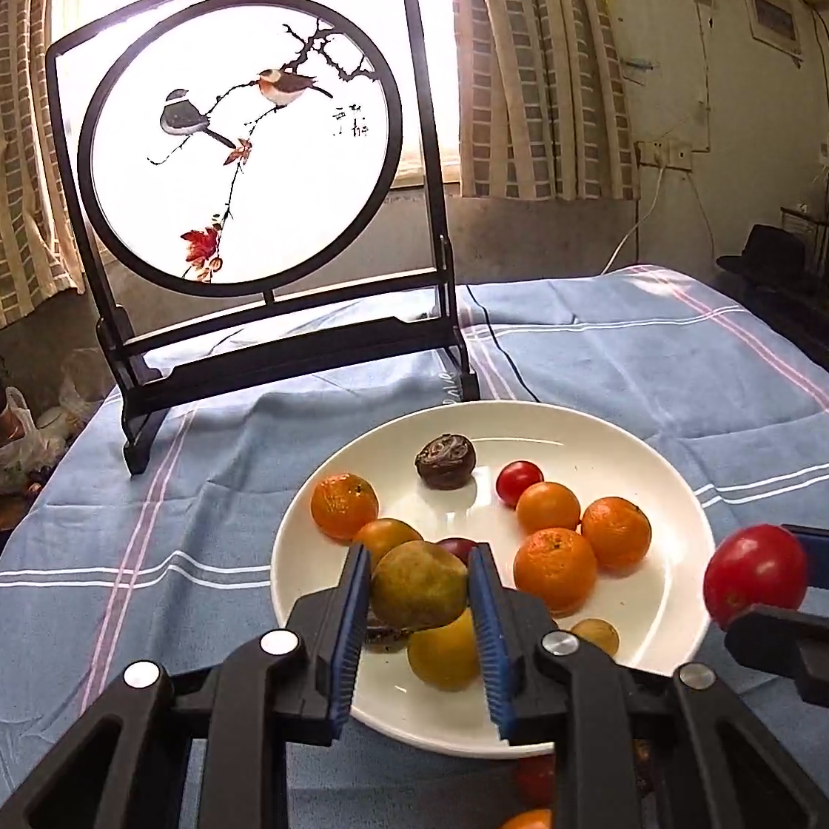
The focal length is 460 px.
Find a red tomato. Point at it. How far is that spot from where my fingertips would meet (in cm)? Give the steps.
Where the fingertips would meet: pixel (417, 564), depth ≈ 13.1 cm
Red tomato: pixel (520, 474), depth ≈ 28.4 cm
Ahead = object depth − fingertip depth = 28.4 − 13.1 = 15.3 cm
Right of the fingertips ≈ 6.6 cm
Down from the fingertips ≈ -1.6 cm
Straight-line distance = √(ahead² + right² + down²) = √(15.3² + 6.6² + (-1.6)²) = 16.7 cm
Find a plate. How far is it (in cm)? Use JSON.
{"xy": [652, 605], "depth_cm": 21.9}
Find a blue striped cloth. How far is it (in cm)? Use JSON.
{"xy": [118, 568], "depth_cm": 28.3}
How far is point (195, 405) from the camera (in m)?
0.466
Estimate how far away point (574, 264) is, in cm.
109.3
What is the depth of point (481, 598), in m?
0.098
